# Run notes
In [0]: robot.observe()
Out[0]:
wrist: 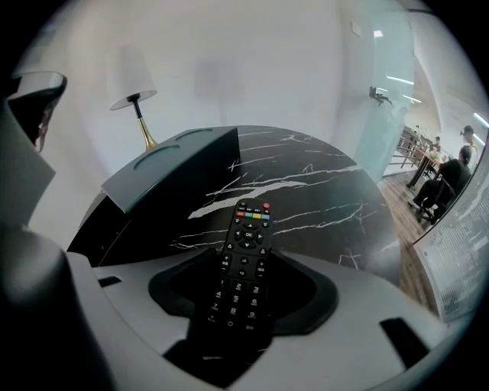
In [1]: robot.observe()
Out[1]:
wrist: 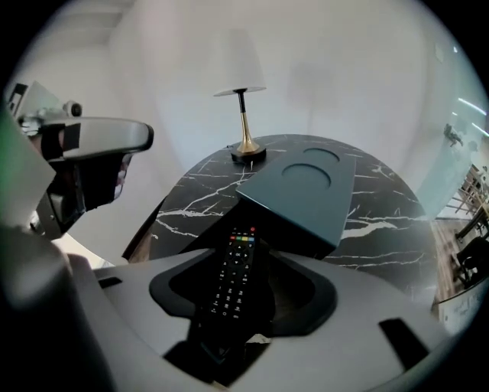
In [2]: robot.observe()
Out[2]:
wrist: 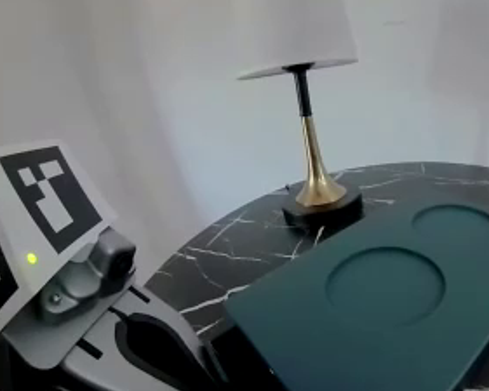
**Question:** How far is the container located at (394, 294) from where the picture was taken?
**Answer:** The container located at (394, 294) sits about 134mm away.

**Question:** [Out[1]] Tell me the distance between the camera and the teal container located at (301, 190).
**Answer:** The depth is 153mm.

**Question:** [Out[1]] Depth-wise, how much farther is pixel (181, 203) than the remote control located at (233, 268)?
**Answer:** Looks like 145mm.

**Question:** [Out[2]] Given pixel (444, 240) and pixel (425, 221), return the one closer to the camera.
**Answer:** That's pixel (444, 240).

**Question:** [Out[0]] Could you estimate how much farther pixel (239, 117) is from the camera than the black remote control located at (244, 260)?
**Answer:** It's 434mm farther away.

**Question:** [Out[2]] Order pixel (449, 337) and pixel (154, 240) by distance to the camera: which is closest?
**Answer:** Pixel (449, 337) is nearer.

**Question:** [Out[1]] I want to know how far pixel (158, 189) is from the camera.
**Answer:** The camera is 1157mm from pixel (158, 189).

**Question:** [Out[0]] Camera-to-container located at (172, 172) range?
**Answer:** About 110mm from the camera.

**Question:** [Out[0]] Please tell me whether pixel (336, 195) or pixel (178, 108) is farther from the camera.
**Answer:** Pixel (178, 108).

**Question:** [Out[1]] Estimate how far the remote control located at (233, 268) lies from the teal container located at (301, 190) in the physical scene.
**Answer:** Estimated: 138mm.

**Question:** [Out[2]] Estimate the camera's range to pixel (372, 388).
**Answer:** 86mm or so.

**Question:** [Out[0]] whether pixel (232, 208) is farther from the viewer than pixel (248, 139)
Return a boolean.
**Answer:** False

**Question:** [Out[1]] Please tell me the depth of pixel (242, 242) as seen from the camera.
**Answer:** Approximately 158mm.

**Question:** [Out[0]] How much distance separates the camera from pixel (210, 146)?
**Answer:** 161mm from the camera.

